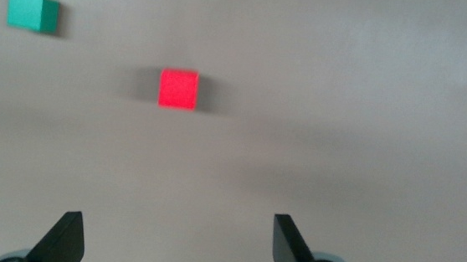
The alignment correction needed for the green cube at (30, 11) in the gripper's own frame is 23.0 cm left and 15.6 cm up.
Relative to the gripper's fingertips, the red block at (179, 84) is positioned 1.9 cm left, 5.4 cm up and 30.3 cm forward.
The approach depth from the fingertips to the green cube at (30, 11) is about 31.3 cm.
